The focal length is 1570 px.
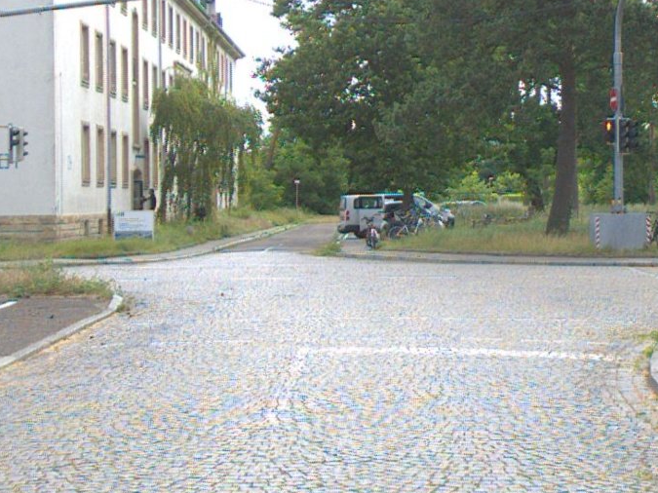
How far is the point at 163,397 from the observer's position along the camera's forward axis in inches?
504

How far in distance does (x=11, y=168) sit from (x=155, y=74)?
24181 mm

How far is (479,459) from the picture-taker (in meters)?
9.52

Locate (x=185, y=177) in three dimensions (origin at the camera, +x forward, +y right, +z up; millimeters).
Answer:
(72460, -6510, 3010)

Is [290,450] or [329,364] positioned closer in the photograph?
[290,450]

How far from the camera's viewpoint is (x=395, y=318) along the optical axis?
20362 mm

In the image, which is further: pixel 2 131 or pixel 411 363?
pixel 2 131

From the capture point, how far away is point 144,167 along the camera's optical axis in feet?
237

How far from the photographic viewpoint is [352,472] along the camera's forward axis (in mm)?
9083

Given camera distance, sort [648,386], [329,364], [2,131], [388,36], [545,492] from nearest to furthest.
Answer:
[545,492]
[648,386]
[329,364]
[2,131]
[388,36]

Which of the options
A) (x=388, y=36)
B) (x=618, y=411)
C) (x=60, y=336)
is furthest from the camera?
(x=388, y=36)

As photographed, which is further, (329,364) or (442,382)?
(329,364)

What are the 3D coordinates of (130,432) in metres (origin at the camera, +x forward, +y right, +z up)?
(10.77, -1.34, -1.19)

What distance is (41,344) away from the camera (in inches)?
724

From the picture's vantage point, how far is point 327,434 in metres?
10.5

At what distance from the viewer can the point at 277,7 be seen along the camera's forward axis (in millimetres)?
62143

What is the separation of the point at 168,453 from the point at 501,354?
668 centimetres

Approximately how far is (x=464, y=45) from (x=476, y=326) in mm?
28744

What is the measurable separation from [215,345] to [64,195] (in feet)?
124

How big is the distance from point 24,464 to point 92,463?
0.45 metres

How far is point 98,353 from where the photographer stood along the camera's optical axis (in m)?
17.2

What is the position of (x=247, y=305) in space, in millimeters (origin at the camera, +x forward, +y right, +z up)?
(23624, -1216, -842)

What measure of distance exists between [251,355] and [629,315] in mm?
6997
